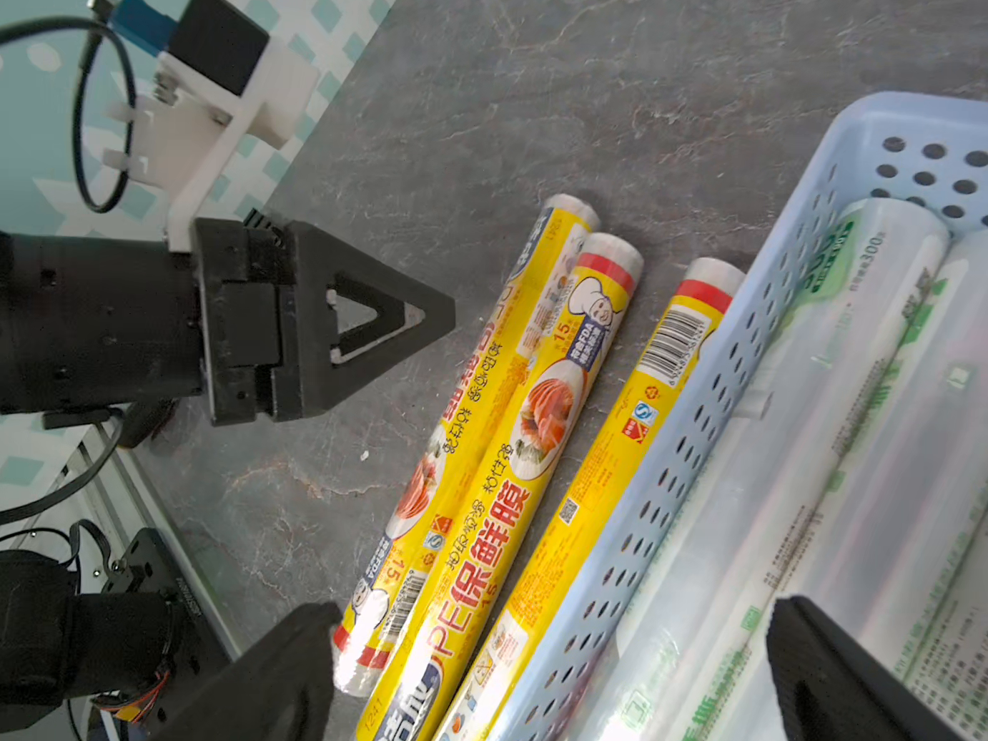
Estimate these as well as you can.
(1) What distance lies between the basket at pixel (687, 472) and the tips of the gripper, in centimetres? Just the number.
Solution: 14.4
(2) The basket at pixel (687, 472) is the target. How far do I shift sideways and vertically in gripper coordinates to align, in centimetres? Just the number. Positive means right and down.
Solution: [6.4, 5.3]
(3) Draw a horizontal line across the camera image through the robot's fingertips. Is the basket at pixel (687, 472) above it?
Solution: yes
